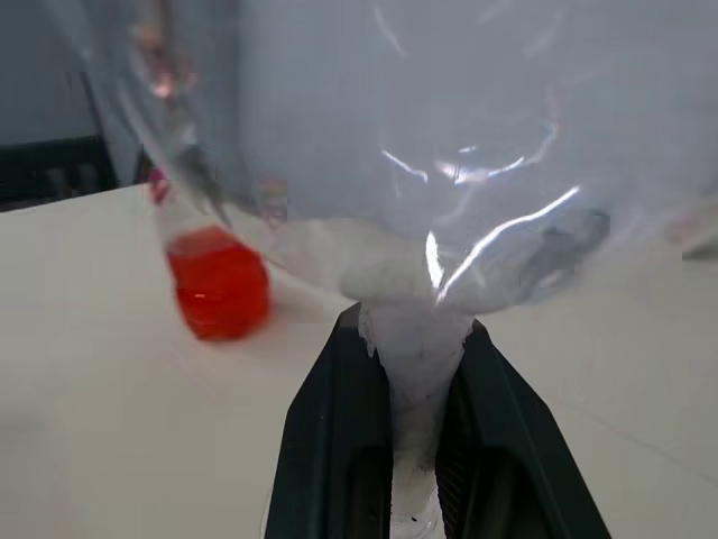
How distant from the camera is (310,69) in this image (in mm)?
71

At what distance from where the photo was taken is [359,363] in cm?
6.3

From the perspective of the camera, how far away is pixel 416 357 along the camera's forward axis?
0.209ft

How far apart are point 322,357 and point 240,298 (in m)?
0.226

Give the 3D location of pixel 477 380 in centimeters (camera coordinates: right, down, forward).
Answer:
(1.8, 1.6, 6.3)

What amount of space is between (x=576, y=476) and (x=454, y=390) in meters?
0.019

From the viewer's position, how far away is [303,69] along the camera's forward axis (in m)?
0.071

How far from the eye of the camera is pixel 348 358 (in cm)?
6.4

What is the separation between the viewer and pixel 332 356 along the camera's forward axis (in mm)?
64

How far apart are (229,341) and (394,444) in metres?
0.242

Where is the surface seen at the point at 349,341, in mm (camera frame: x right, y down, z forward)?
(0, 11, 66)

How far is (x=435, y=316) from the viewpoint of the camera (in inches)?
2.60

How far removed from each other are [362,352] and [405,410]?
0.037 ft

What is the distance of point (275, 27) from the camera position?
70 millimetres

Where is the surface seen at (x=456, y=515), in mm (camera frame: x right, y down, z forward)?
(16, 39, 69)

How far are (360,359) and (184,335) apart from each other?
0.266 metres

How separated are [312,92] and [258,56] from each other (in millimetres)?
12

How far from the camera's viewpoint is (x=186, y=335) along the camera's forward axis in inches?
11.85
